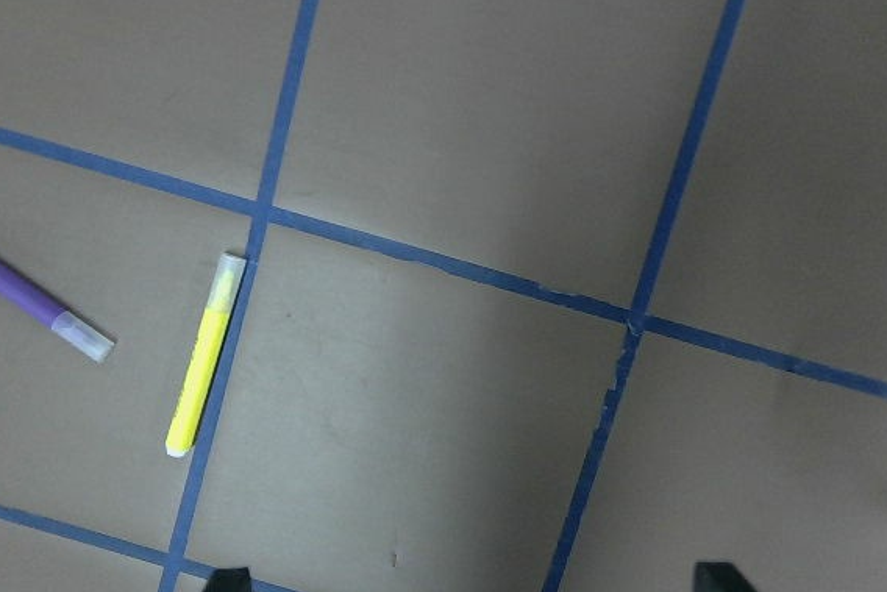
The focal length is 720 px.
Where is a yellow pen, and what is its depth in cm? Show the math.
Location: (228, 274)
Opposite edges: (175, 457), (234, 254)
Apparent size = √((234 - 175)² + (457 - 254)²) = 211 px
Real size ≈ 13.4 cm
Depth = focal length × real size / apparent size = 720 × 13.4 / 211 = 45.7 cm
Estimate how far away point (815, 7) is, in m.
0.42
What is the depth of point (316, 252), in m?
0.45
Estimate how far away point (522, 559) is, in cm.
47.2
